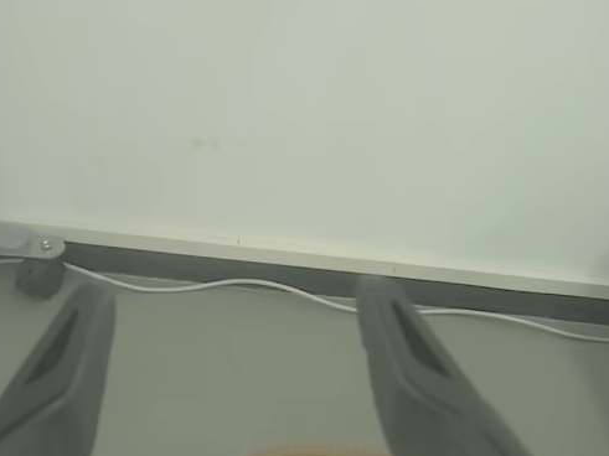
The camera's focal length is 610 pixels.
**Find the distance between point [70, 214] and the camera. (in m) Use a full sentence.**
Looking through the camera, point [70, 214] is about 0.820 m away.

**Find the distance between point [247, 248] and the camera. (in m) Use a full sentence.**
Looking through the camera, point [247, 248] is about 0.845 m away.

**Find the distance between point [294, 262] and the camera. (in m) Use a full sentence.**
Looking through the camera, point [294, 262] is about 0.855 m away.

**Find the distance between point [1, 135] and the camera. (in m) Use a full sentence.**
Looking through the camera, point [1, 135] is about 0.745 m away.

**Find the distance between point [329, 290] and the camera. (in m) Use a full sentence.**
Looking through the camera, point [329, 290] is about 0.882 m away.

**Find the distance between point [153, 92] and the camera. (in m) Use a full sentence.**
Looking through the camera, point [153, 92] is about 0.715 m away.

